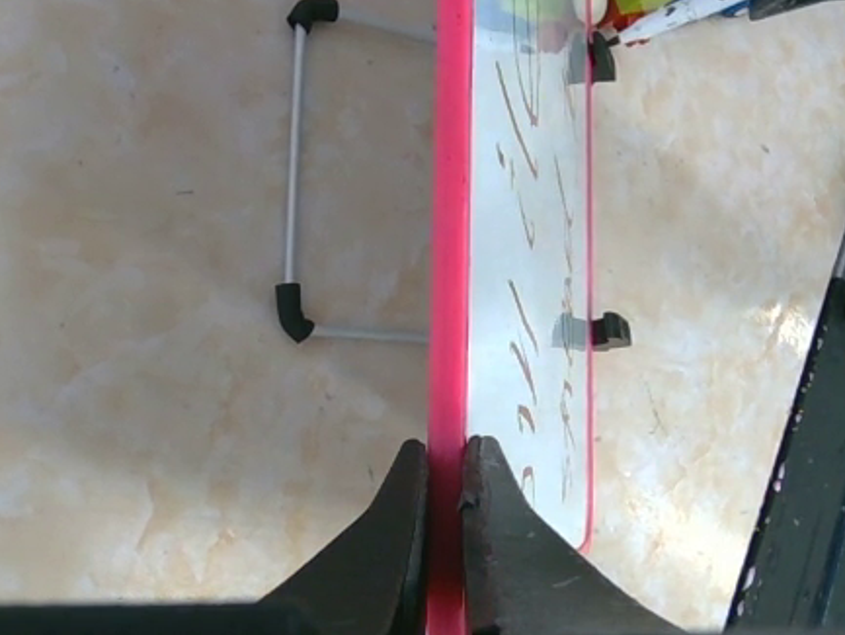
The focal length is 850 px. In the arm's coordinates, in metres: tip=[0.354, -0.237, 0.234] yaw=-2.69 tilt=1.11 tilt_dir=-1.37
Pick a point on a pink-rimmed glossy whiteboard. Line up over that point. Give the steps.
Pink-rimmed glossy whiteboard: at (481, 286)
Spot straight below the gripper: (209, 483)
Offset right in the image: about 0.004 m
Offset up in the image: about 0.031 m
Image right, in the arm's axes = (cos(yaw), sin(yaw)) = (cos(-2.69), sin(-2.69)) = (-0.900, -0.436)
Image up, in the arm's axes = (-sin(yaw), cos(yaw)) = (0.436, -0.900)
Move = offset right * image right + offset up * image up = 0.004 * (-0.900, -0.436) + 0.031 * (0.436, -0.900) = (0.010, -0.030) m
New position = tip + move = (0.354, -0.237) + (0.010, -0.030) = (0.364, -0.267) m
Distance to move = sqrt(0.010^2 + (-0.030)^2) = 0.032 m
Lined up before moving (within 0.02 m)? 0.032 >= 0.02, so no
